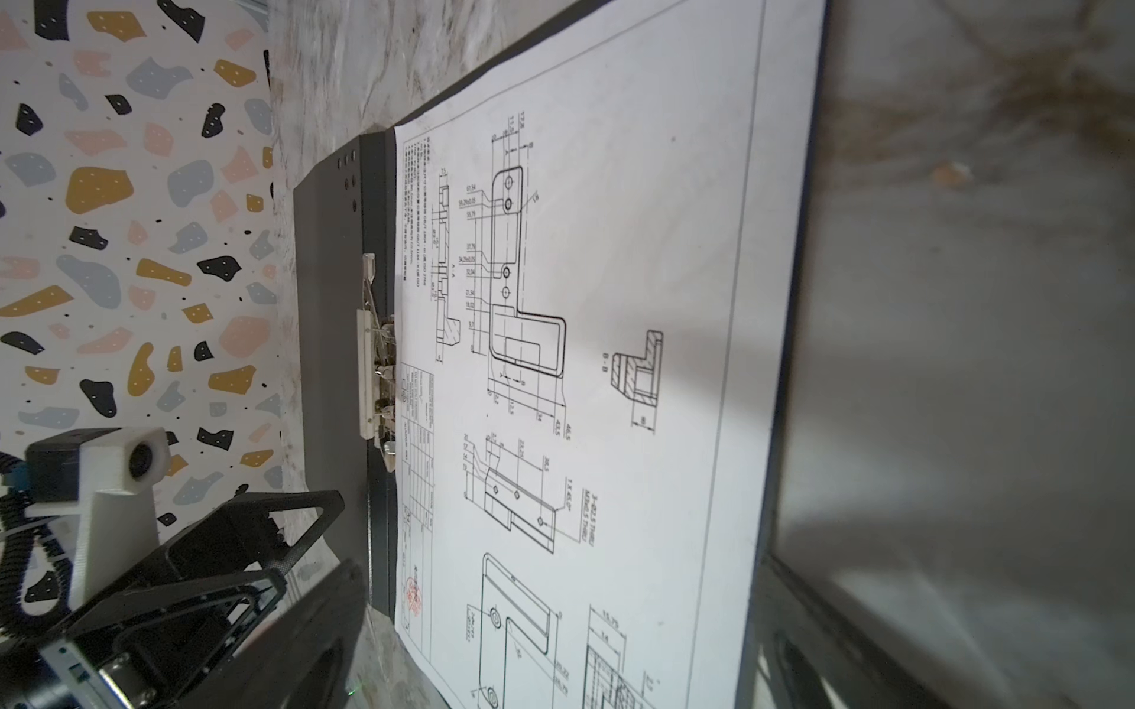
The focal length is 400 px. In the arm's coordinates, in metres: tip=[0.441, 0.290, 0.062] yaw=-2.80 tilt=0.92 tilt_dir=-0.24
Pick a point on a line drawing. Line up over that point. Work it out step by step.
Line drawing: at (636, 373)
Spot straight below the gripper: (645, 528)
Offset right in the picture: about -0.001 m
Offset up in the picture: about 0.044 m
Picture right, in the arm's axes = (cos(yaw), sin(yaw)) = (cos(-2.80), sin(-2.80)) = (-0.942, -0.335)
Picture up, in the arm's axes = (-sin(yaw), cos(yaw)) = (0.335, -0.942)
Move = offset right * picture right + offset up * picture up = -0.001 * (-0.942, -0.335) + 0.044 * (0.335, -0.942) = (0.016, -0.041) m
Goal = tip + move = (0.441, 0.290) + (0.016, -0.041) = (0.457, 0.249) m
Distance to move = sqrt(0.016^2 + (-0.041)^2) = 0.044 m
Lined up before the move (within 0.02 m)? 0.044 >= 0.02, so no
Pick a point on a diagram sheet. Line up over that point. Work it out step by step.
Diagram sheet: at (600, 181)
Spot straight below the gripper: (645, 528)
Offset right in the picture: about -0.013 m
Offset up in the picture: about 0.099 m
Picture right, in the arm's axes = (cos(yaw), sin(yaw)) = (cos(-2.80), sin(-2.80)) = (-0.942, -0.335)
Picture up, in the arm's axes = (-sin(yaw), cos(yaw)) = (0.335, -0.942)
Move = offset right * picture right + offset up * picture up = -0.013 * (-0.942, -0.335) + 0.099 * (0.335, -0.942) = (0.045, -0.089) m
Goal = tip + move = (0.441, 0.290) + (0.045, -0.089) = (0.486, 0.201) m
Distance to move = sqrt(0.045^2 + (-0.089)^2) = 0.100 m
Lined up before the move (within 0.02 m)? 0.100 >= 0.02, so no
